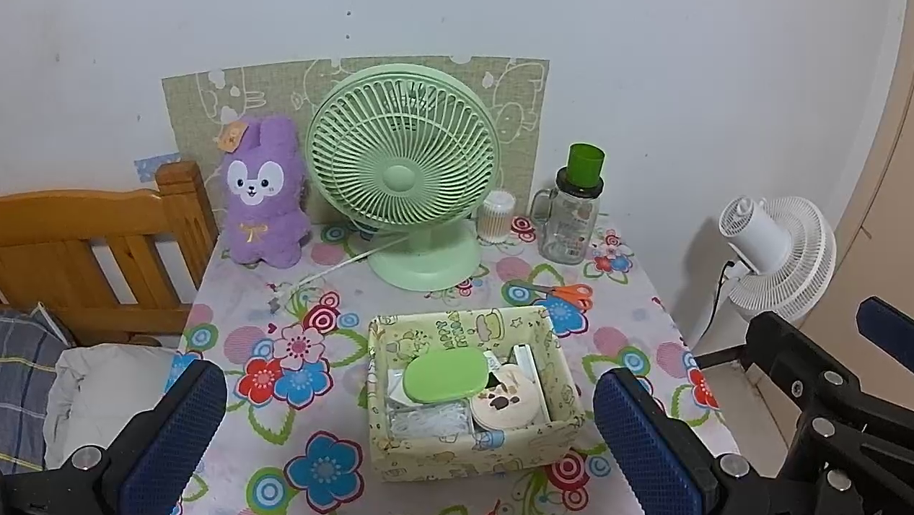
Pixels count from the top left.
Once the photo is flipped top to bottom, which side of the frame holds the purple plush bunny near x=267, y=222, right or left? Left.
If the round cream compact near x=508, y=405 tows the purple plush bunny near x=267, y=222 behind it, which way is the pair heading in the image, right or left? Right.
